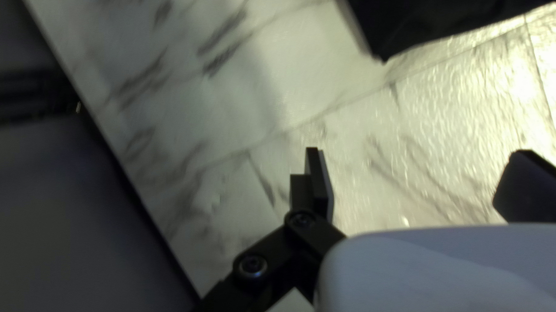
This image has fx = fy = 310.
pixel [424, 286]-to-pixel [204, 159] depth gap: 31.6 cm
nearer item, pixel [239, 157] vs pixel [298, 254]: Pixel [298, 254]
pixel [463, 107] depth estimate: 32.3 cm
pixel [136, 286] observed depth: 38.1 cm
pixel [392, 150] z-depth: 34.6 cm
